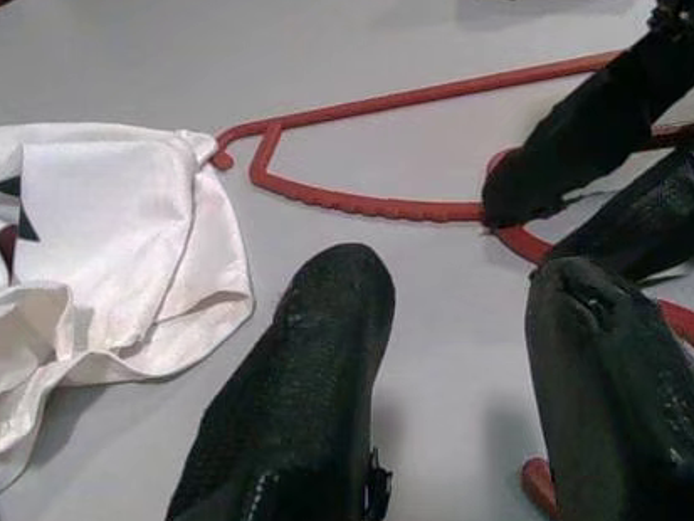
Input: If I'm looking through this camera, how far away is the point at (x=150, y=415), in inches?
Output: Estimated at 8.9 inches.
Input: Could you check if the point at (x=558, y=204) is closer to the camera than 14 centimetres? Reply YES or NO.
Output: NO
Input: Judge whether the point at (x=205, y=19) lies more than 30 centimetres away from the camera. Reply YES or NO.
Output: YES
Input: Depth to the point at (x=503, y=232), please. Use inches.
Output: Roughly 8.6 inches from the viewpoint.
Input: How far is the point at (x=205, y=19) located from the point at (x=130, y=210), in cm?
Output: Looks like 21.6 centimetres.
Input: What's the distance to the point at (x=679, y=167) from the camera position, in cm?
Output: Depth: 16.6 centimetres.
